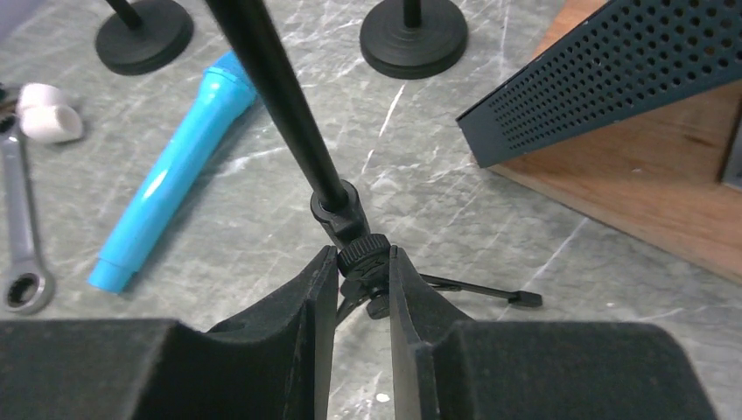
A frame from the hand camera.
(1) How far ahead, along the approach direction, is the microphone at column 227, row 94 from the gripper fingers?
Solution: 21.5 cm
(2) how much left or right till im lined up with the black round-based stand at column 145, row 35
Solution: Left 25.4 cm
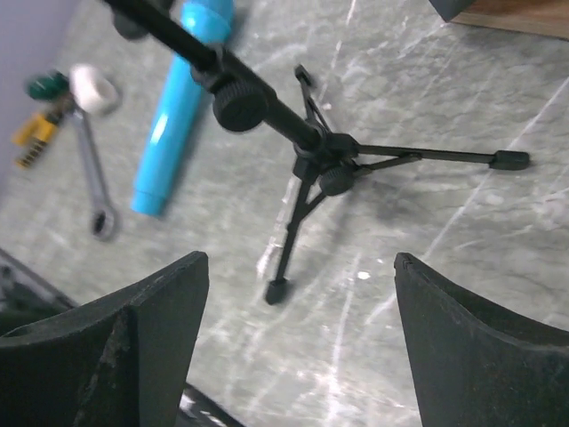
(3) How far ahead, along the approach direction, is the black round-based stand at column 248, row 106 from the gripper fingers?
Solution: 4.8 cm
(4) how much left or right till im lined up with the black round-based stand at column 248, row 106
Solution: Left 2.1 cm
